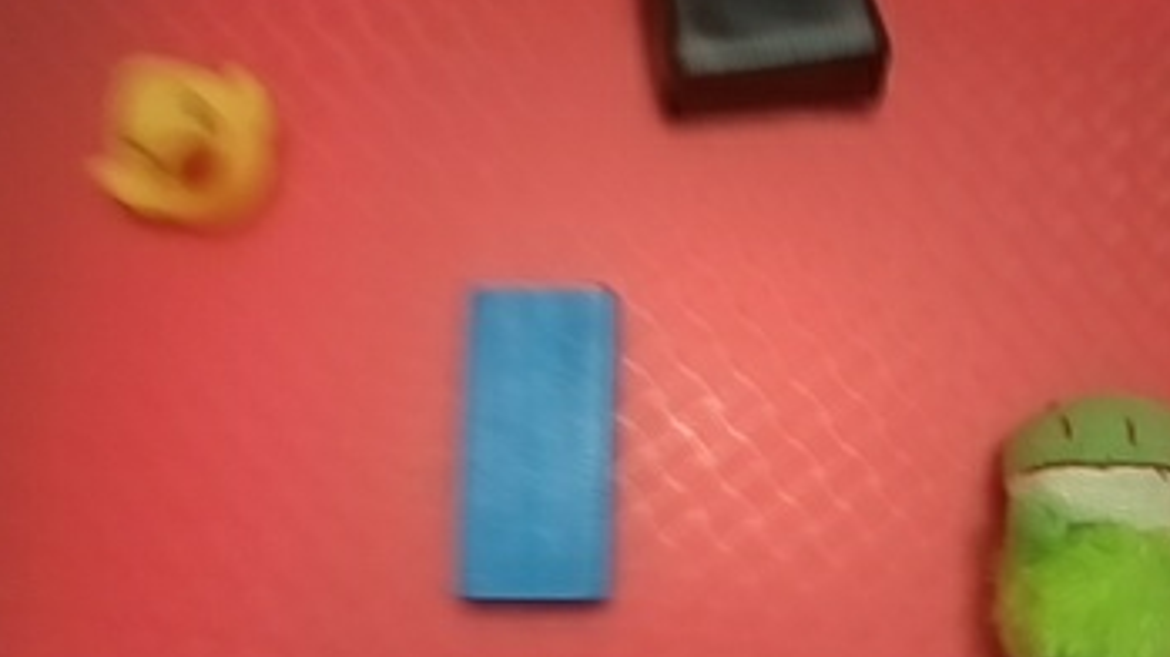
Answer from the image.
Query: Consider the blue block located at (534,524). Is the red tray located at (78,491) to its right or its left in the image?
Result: left
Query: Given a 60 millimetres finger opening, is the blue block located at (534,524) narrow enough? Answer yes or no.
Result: Yes.
